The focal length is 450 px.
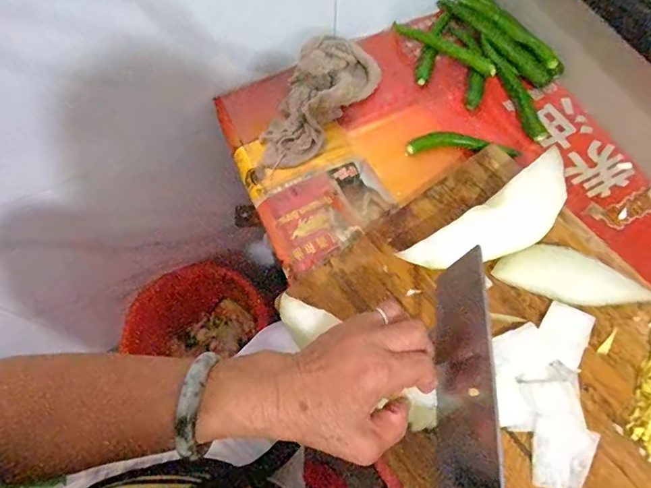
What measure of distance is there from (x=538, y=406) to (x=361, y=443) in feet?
0.587

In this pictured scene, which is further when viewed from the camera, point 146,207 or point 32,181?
point 146,207

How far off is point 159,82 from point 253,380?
1.299 feet

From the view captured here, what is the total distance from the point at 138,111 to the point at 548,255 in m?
0.494

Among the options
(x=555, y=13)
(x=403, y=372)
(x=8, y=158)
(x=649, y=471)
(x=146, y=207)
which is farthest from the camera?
(x=146, y=207)

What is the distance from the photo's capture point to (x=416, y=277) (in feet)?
1.454

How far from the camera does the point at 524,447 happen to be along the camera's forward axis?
38.2cm

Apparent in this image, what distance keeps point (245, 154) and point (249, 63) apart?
0.126 metres

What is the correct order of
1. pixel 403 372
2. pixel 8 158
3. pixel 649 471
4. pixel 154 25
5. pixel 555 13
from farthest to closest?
1. pixel 555 13
2. pixel 8 158
3. pixel 154 25
4. pixel 649 471
5. pixel 403 372

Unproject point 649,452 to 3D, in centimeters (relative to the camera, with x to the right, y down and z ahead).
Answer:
(27.0, 17.4, 37.6)

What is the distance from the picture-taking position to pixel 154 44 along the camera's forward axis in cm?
49.4

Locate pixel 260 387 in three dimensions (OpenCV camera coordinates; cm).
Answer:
(-4.4, 9.8, 30.6)

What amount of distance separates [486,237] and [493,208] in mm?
31

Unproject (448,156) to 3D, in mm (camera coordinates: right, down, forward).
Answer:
(139, -99, 511)

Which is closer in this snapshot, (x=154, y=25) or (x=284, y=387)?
(x=284, y=387)

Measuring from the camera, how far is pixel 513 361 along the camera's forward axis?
1.301 feet

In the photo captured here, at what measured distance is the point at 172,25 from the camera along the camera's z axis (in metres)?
0.482

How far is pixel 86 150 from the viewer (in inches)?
22.30

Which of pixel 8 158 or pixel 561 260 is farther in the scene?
pixel 8 158

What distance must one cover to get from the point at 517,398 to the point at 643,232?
0.789ft

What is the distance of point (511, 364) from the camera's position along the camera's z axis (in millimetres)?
395

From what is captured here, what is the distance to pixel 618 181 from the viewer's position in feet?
1.634

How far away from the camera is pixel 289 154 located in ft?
1.707
